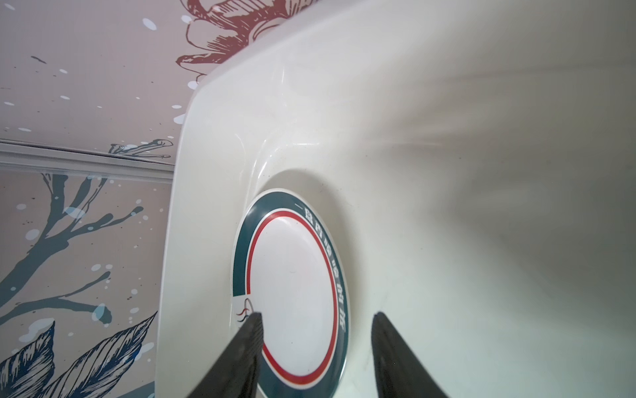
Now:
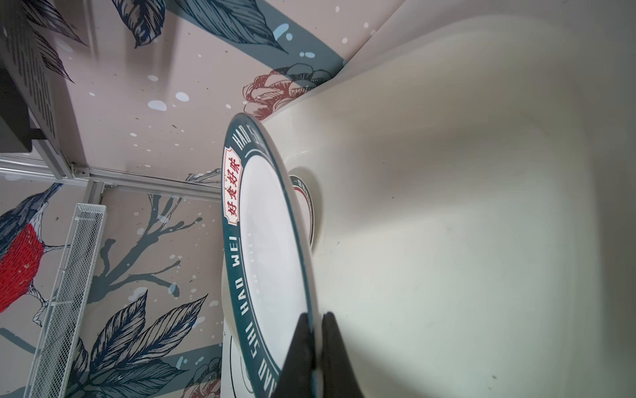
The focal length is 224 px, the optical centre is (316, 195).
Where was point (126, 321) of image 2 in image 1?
[20, 373]
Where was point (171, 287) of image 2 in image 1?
[97, 311]
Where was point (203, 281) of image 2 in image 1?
[149, 296]
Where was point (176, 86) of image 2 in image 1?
out of view
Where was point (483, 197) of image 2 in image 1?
out of view
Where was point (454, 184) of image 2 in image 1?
out of view
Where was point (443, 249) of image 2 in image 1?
out of view
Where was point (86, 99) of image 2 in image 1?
out of view
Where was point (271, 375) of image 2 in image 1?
out of view
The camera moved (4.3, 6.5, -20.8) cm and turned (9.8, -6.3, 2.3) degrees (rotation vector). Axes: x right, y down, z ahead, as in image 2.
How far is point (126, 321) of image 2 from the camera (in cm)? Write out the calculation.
Match in image 1: (20, 373)
Lens distortion: small, but non-square pixels can throw off triangulation
Depth ≈ 59.7 cm
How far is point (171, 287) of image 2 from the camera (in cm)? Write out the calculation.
Match in image 1: (97, 311)
Lens distortion: small, but non-square pixels can throw off triangulation
Depth ≈ 67.4 cm
